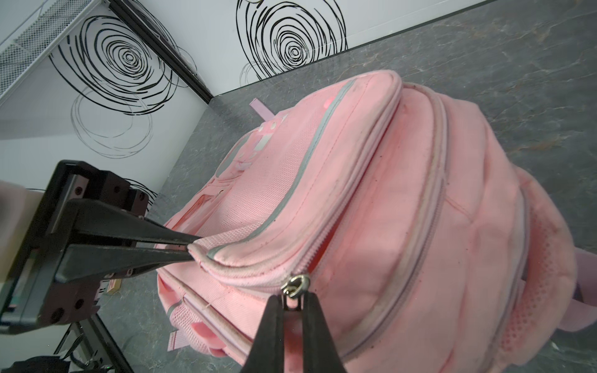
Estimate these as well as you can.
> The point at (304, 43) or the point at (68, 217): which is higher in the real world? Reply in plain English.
It's the point at (68, 217).
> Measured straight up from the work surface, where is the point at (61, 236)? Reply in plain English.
It's 0.243 m up.
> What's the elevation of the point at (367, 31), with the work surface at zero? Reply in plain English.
It's 0.000 m up.
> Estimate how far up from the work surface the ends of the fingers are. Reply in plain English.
The drop is 0.186 m.
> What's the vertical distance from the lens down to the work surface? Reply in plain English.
It's 0.278 m up.
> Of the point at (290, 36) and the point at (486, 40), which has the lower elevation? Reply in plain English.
The point at (486, 40) is lower.
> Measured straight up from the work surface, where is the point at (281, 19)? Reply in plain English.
It's 0.095 m up.
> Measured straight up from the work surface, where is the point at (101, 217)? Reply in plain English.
It's 0.232 m up.
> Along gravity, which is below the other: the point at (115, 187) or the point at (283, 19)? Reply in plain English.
It's the point at (283, 19).
